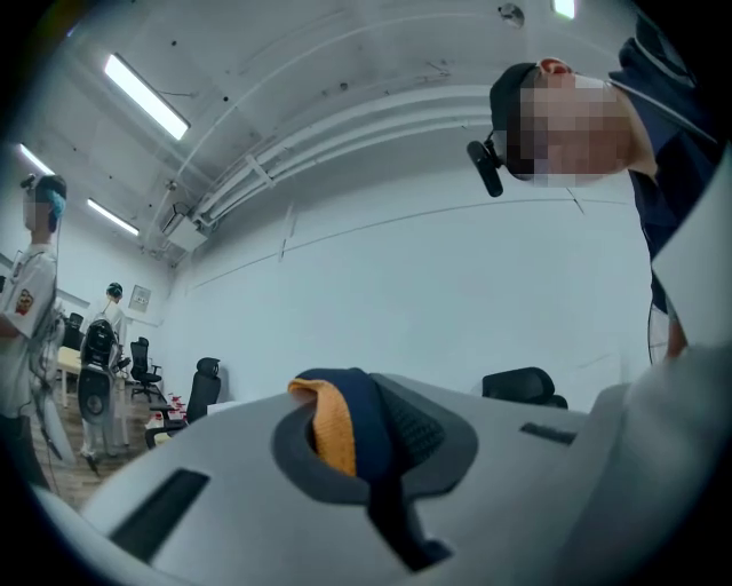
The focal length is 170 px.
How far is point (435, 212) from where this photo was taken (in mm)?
1053

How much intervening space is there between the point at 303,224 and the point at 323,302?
0.846 metres

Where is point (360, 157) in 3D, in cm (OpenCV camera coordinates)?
(-7.3, -148.0, 162.4)

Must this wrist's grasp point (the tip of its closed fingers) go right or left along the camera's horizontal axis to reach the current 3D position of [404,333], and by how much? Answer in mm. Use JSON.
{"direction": "right", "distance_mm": 183}

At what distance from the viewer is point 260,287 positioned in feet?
4.585

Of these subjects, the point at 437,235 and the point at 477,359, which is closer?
the point at 477,359

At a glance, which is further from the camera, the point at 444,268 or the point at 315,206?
the point at 315,206

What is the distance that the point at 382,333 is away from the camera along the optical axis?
2.973 ft

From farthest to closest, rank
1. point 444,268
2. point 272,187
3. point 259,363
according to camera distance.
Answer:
point 272,187, point 259,363, point 444,268

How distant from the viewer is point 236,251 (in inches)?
72.46

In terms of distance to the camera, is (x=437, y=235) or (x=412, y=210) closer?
(x=437, y=235)

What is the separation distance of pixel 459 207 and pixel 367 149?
1389 millimetres

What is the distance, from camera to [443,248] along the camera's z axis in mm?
949

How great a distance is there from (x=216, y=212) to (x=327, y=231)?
1.579 metres

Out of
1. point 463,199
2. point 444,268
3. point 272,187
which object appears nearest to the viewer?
point 444,268

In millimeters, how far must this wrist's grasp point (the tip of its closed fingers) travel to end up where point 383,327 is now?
822

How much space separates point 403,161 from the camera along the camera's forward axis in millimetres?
1365

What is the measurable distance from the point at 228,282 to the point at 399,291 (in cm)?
192.6

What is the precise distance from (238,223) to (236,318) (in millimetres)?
1616

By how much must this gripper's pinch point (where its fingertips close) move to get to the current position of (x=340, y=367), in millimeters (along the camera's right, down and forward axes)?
(-161, 381, 807)

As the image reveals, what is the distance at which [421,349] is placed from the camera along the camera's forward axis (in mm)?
813

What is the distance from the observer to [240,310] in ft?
4.611

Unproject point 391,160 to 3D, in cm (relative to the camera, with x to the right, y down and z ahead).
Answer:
(23.5, -126.2, 142.6)

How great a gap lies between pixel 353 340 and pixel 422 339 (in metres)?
0.375

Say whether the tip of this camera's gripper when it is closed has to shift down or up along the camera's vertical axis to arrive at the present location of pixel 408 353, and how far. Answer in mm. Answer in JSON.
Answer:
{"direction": "down", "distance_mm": 260}

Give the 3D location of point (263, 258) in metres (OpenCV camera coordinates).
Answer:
(-1.021, -0.325, 1.531)

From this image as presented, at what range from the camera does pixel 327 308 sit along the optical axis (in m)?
1.078
